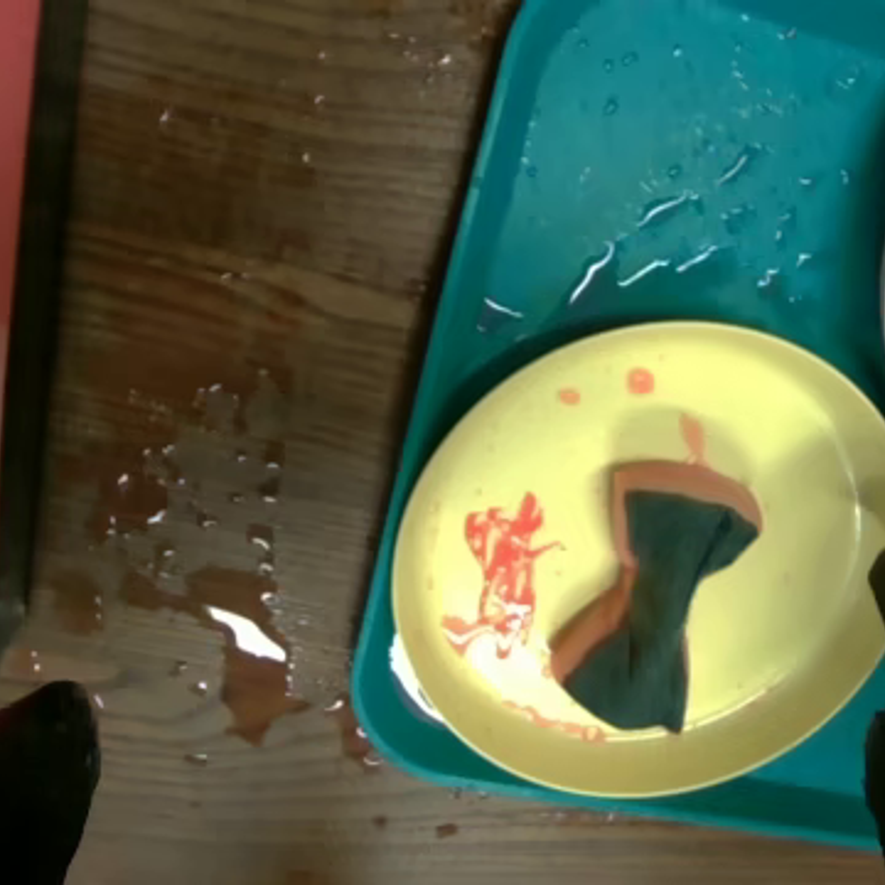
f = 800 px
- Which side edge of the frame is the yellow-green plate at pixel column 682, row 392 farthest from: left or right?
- left
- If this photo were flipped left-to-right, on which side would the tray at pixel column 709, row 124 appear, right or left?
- left
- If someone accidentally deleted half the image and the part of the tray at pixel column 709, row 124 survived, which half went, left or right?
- left
